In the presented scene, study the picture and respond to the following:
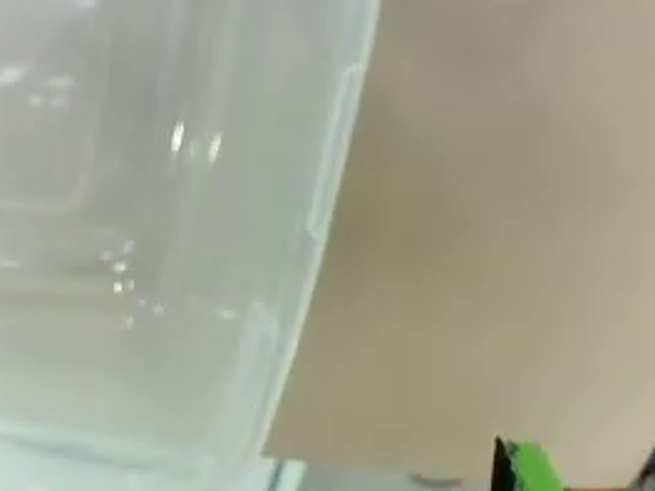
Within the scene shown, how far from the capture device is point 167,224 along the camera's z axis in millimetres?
280

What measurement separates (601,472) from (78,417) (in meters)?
0.216

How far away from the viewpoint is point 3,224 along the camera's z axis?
0.877 ft

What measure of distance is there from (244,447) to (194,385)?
3.3 centimetres

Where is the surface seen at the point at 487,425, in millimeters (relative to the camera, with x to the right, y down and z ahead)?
(62, 68, 338)

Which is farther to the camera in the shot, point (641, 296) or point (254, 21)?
point (641, 296)

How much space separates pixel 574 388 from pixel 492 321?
5.1 cm

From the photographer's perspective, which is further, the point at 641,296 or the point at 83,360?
the point at 641,296

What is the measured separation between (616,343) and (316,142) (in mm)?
147

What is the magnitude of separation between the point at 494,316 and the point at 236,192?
0.106 meters

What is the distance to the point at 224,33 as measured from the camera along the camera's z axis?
0.263m

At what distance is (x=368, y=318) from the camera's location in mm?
309

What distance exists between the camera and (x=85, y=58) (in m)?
0.255

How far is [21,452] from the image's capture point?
302mm

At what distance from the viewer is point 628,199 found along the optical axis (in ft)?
1.037

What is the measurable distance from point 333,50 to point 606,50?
3.77 inches

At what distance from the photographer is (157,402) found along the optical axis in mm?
303

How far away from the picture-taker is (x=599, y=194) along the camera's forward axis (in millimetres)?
312

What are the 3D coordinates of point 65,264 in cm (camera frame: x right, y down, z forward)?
(-8.3, 0.6, 27.7)

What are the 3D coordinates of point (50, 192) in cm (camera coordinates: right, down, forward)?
(-8.5, -1.7, 26.7)
